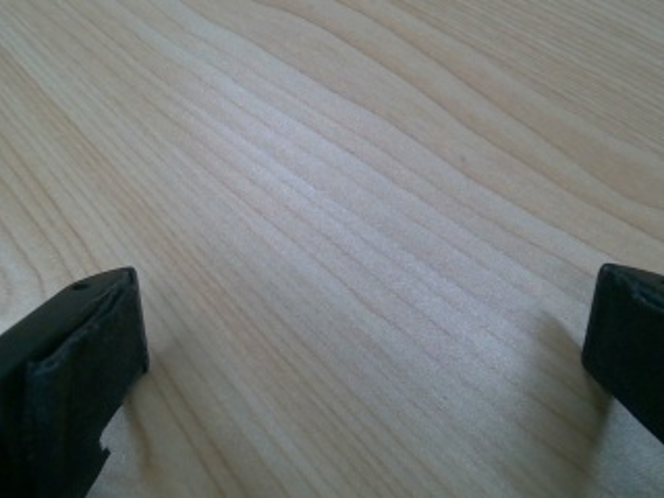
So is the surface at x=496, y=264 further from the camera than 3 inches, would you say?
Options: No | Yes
Yes

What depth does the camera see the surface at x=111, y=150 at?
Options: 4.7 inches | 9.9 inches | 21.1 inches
4.7 inches

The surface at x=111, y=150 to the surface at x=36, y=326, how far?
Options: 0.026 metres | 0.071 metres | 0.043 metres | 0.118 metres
0.071 metres

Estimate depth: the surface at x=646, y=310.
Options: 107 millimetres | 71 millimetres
71 millimetres

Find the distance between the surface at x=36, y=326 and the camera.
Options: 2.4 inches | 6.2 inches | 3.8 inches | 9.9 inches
2.4 inches

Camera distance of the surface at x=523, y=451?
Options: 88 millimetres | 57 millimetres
88 millimetres

